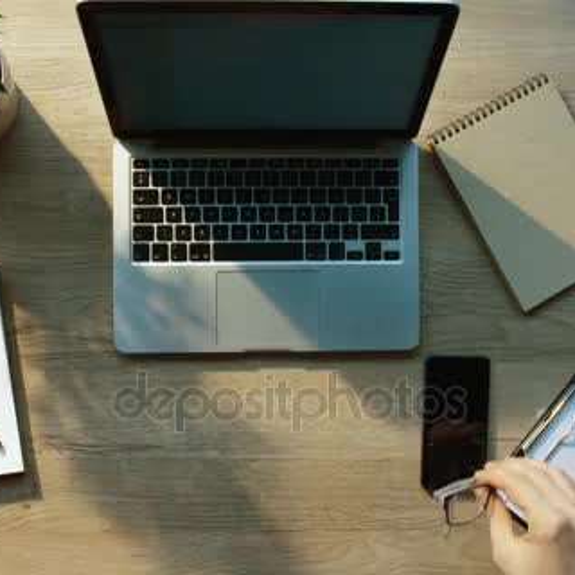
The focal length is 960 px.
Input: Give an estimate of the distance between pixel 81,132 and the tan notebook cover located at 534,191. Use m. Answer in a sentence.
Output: The vector from pixel 81,132 to the tan notebook cover located at 534,191 has a length of 0.481m.
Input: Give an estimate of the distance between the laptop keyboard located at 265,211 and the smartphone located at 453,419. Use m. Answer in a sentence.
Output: The vector from the laptop keyboard located at 265,211 to the smartphone located at 453,419 has a length of 0.290m.
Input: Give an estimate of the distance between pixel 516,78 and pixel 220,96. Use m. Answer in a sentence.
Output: The vector from pixel 516,78 to pixel 220,96 has a length of 0.339m.
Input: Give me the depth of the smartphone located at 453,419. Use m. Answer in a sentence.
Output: The range from the camera to the smartphone located at 453,419 is 0.991m.
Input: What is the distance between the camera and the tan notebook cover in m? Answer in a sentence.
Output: The z-distance from the camera to the tan notebook cover is 1.007m.
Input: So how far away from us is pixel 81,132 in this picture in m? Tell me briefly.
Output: Measured from the camera, pixel 81,132 is 1.011m away.
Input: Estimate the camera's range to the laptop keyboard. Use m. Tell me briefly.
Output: Measured from the camera, the laptop keyboard is 0.981m away.
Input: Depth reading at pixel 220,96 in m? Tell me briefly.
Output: The camera is separated from pixel 220,96 by 0.895m.
